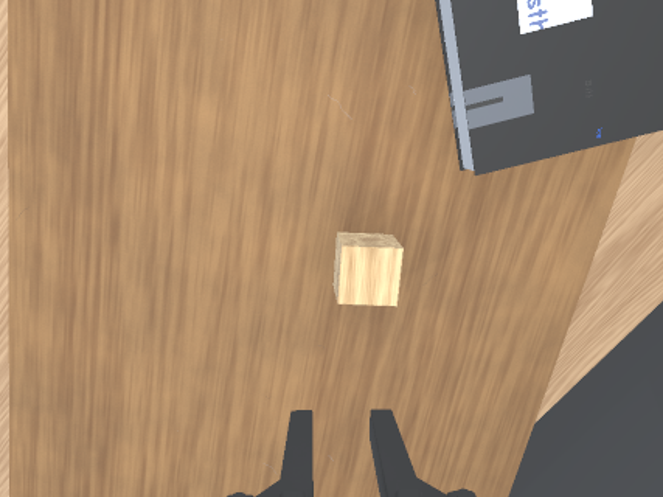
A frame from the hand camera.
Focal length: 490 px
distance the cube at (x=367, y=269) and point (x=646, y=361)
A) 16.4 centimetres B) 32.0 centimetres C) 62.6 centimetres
C
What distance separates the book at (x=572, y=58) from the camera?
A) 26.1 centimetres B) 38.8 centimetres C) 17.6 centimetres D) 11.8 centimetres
A
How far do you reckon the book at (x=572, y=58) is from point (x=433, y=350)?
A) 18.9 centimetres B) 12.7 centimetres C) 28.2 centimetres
A
